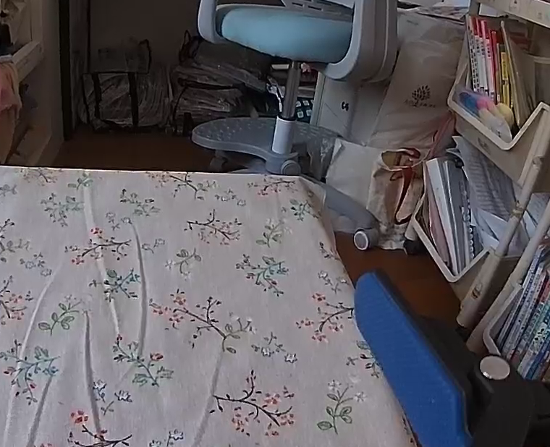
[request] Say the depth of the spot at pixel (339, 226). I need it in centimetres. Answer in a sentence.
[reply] From the viewpoint of this photo, the spot at pixel (339, 226) is 118 cm away.
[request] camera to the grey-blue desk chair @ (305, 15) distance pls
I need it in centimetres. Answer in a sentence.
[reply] Seen from the camera, the grey-blue desk chair @ (305, 15) lies at a depth of 77 cm.
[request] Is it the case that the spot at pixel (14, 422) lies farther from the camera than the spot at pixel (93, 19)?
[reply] No.
